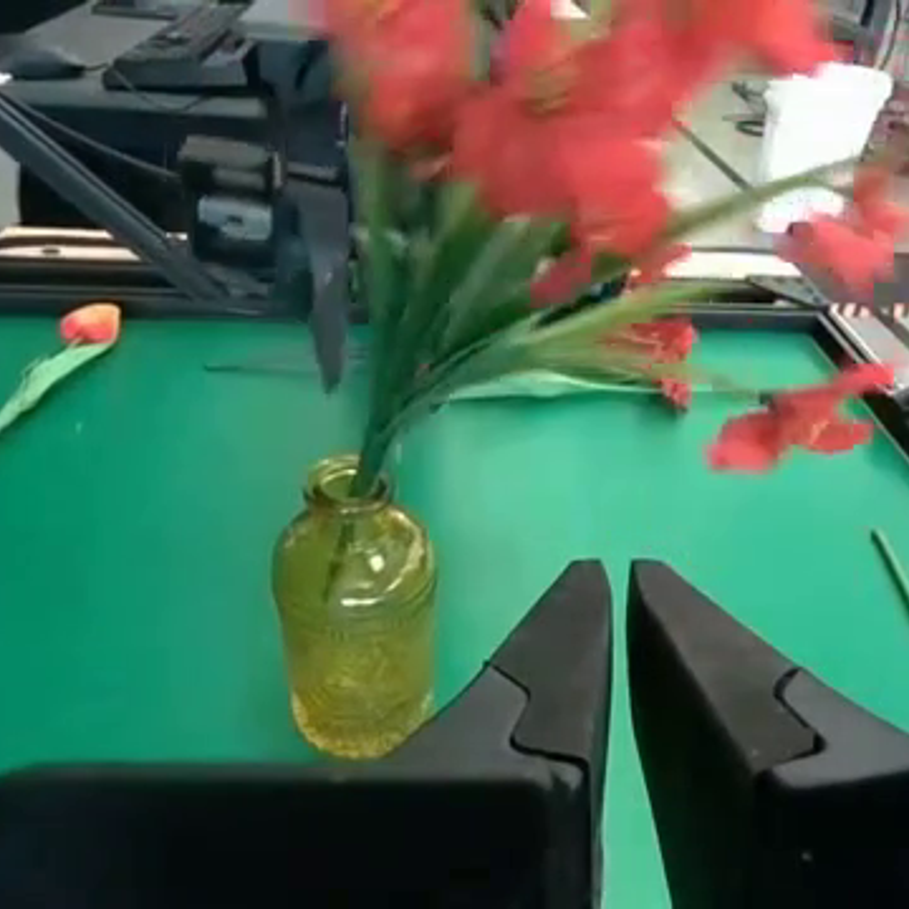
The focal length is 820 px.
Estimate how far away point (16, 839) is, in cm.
3.5
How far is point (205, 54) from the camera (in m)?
1.002
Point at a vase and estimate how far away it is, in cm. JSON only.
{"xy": [354, 556], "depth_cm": 29.5}
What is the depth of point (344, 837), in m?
0.034
